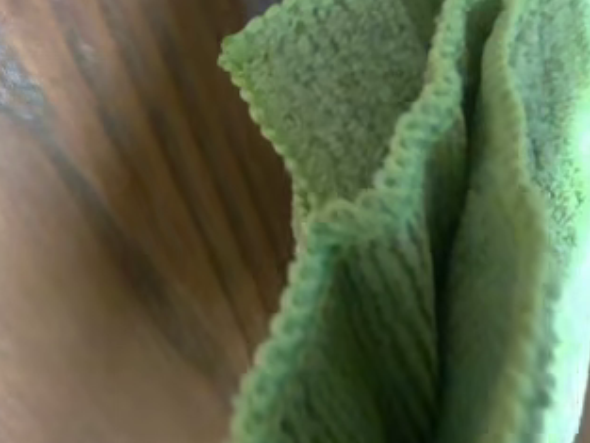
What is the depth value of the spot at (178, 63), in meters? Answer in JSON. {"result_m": 0.135}
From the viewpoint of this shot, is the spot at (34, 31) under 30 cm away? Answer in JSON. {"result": true}
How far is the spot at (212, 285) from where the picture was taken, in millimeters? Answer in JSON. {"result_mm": 151}
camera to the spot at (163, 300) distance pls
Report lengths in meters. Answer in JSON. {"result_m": 0.146}
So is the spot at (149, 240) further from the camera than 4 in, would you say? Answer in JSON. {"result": true}
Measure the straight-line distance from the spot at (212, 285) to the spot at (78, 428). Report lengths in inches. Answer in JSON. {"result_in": 1.7}
